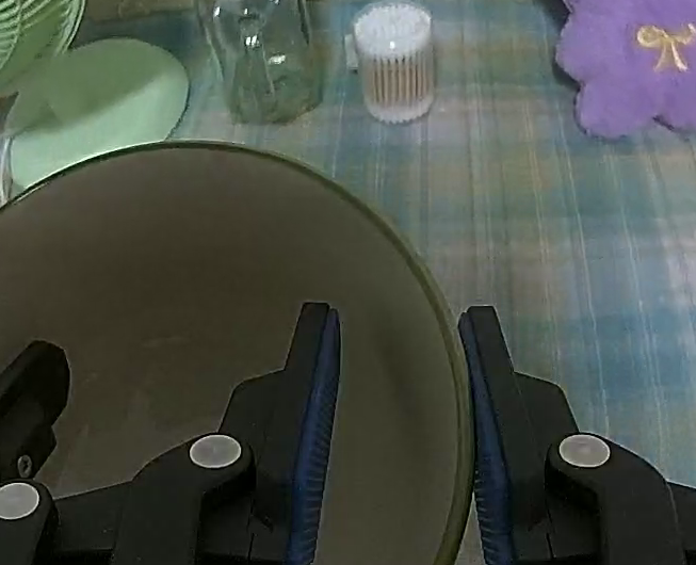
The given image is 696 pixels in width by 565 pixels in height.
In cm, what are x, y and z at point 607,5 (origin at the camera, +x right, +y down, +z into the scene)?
(17.3, -18.0, 38.5)

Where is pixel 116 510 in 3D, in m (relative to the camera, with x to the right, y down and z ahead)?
(-0.030, 0.031, 0.079)

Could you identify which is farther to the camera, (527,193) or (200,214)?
(527,193)

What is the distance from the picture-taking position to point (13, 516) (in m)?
0.072

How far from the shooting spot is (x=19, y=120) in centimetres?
50.2

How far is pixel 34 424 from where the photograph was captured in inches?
4.92

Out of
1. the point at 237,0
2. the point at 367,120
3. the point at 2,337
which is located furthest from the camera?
the point at 367,120

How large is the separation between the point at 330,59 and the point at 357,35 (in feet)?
0.314

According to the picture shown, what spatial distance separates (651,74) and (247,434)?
0.402 meters

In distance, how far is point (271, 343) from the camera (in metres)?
0.157

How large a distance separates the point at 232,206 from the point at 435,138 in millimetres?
339

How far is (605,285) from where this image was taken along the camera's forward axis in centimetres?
38.0

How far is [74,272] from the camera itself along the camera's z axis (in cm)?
15.5

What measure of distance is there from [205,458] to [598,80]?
412mm

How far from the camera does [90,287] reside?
15.7cm

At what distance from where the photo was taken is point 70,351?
160mm

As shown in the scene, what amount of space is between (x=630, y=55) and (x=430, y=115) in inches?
6.08

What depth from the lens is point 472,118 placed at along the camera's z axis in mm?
466

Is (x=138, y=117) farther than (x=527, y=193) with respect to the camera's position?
Yes

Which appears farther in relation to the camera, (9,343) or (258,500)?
(9,343)

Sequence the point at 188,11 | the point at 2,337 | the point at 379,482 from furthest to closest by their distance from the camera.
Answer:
the point at 188,11 → the point at 2,337 → the point at 379,482

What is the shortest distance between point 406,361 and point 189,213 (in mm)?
64

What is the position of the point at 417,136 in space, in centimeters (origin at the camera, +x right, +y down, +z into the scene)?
(5.0, -10.4, 46.3)
